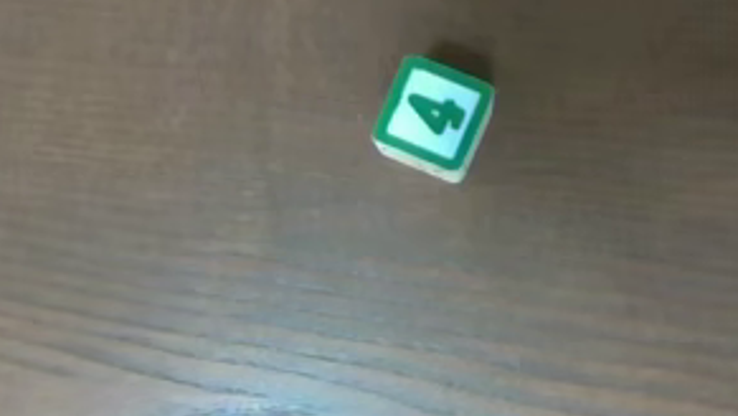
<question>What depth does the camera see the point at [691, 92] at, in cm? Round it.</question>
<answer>27</answer>
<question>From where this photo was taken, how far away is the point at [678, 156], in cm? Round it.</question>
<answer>27</answer>
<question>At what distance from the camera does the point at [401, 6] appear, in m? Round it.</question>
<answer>0.29</answer>
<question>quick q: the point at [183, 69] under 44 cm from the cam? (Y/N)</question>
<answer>Y</answer>
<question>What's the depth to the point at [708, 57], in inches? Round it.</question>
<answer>11</answer>
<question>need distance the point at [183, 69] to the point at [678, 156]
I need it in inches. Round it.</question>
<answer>7</answer>
